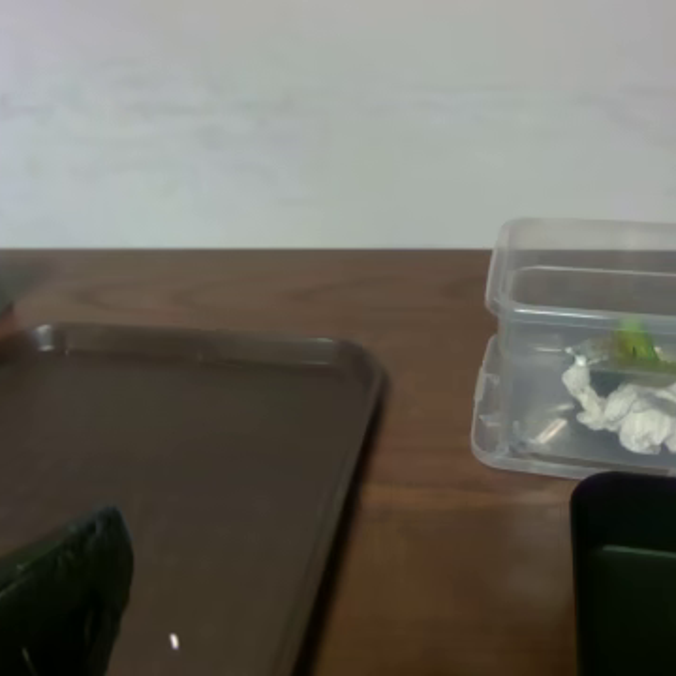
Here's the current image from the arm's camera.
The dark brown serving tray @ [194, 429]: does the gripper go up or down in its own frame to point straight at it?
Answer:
down
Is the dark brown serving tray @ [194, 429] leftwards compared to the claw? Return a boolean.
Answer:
true
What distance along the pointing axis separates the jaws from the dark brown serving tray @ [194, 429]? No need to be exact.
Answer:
24 cm
